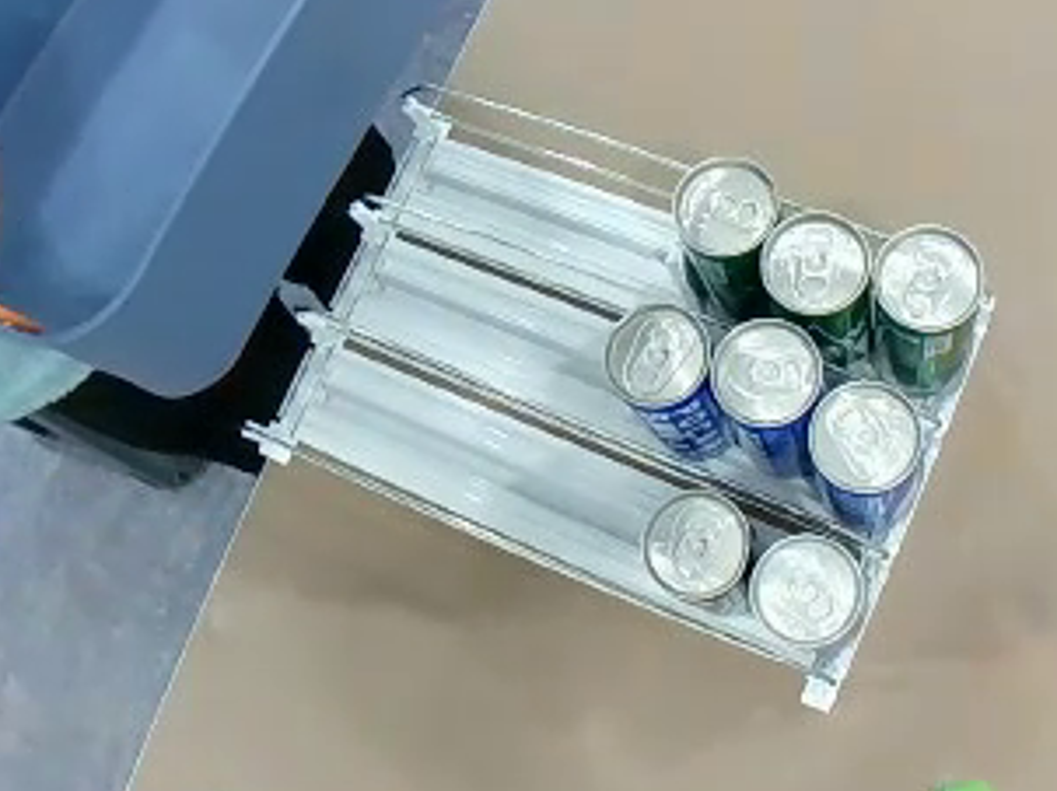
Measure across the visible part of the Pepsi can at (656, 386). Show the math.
True size ≈ 4.2 cm
Edges: (620, 396), (708, 374)
Size in pixels = √((708 - 620)² + (396 - 374)²) = 91 px
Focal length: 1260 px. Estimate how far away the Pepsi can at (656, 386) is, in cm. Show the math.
Distance from the camera = focal length × true size / size in pixels = 1260 × 4.2 / 91 = 58.2 cm
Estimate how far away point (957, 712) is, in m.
0.65
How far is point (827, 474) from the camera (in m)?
0.55
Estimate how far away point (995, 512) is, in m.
0.67
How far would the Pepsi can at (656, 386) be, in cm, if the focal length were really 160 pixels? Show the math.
Distance from the camera = focal length × true size / size in pixels = 160 × 4.2 / 91 = 7.4 cm
